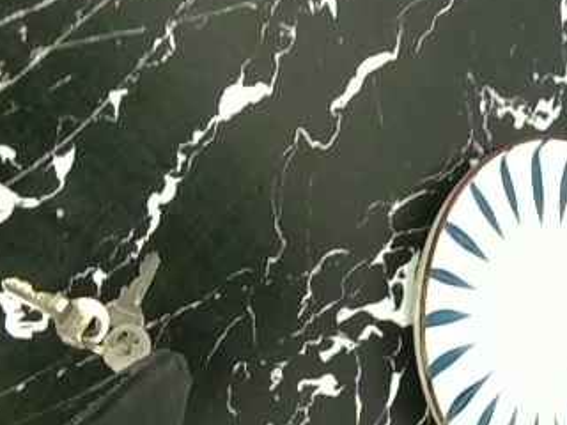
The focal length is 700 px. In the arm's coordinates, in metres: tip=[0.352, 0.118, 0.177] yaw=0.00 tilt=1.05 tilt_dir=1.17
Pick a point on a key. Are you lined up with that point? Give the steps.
Key: pixel (82, 319)
Going straight down, the gripper lands at: (159, 332)
Offset right in the image ≈ -0.031 m
Offset up in the image ≈ 0.006 m
Image right, in the arm's axes = (cos(yaw), sin(yaw)) = (cos(0.00), sin(0.00)) = (1.000, 0.000)
Image up, in the arm's axes = (-sin(yaw), cos(yaw)) = (0.000, 1.000)
Move = offset right * image right + offset up * image up = -0.031 * (1.000, 0.000) + 0.006 * (0.000, 1.000) = (-0.031, 0.006) m
Goal = tip + move = (0.352, 0.118) + (-0.031, 0.006) = (0.321, 0.124) m
Length of the move = sqrt((-0.031)^2 + 0.006^2) = 0.032 m
Lined up (within 0.02 m)? 0.032 >= 0.02, so no
